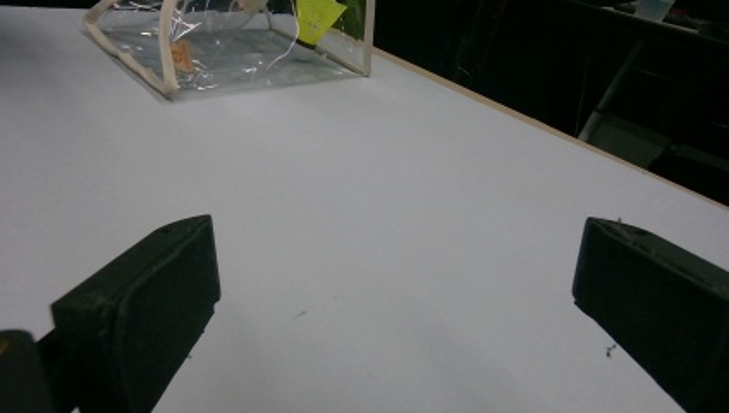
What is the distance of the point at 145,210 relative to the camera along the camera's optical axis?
21.2 centimetres

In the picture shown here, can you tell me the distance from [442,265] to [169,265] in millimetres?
176

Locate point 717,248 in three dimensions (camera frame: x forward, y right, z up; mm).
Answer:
(298, 284, -34)

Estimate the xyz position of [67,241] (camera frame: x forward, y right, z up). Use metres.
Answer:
(0.184, -0.147, -0.018)

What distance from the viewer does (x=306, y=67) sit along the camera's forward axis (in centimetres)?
44.0

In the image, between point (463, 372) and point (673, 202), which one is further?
point (673, 202)

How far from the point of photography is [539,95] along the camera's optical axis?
5.411ft

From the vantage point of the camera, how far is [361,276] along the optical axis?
20.2 cm

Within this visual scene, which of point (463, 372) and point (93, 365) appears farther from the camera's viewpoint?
point (463, 372)

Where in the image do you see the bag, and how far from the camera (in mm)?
[232,59], 401 mm

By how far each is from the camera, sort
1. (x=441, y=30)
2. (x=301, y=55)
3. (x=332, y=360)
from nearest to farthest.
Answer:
(x=332, y=360) < (x=301, y=55) < (x=441, y=30)

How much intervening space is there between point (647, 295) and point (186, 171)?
251mm

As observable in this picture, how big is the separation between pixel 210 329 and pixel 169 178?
0.400 ft

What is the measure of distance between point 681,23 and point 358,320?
133.9cm

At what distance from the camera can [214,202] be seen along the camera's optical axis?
228 millimetres

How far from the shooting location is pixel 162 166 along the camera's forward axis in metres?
0.248

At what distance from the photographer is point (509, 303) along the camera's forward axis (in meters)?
0.207

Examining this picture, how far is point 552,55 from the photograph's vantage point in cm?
153.5
